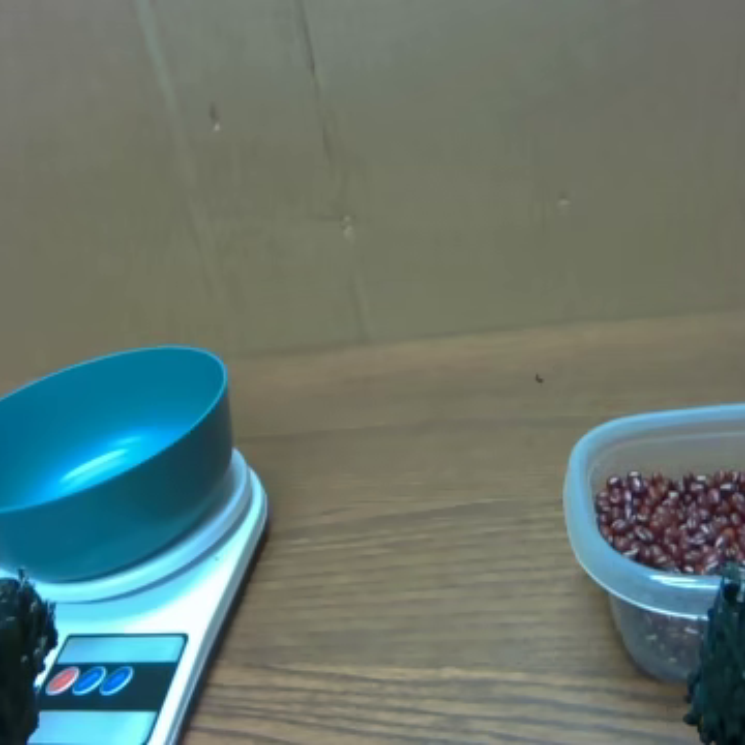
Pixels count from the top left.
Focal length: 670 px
If the camera turned away from the teal-blue bowl at (129, 412) by mistake, from which edge of the view would the teal-blue bowl at (129, 412) leave, right or left?
Answer:
Left
Measured horizontally, which side edge of the photo is a shorter distance from the teal-blue bowl at (129, 412): left or right?
Answer:
Left
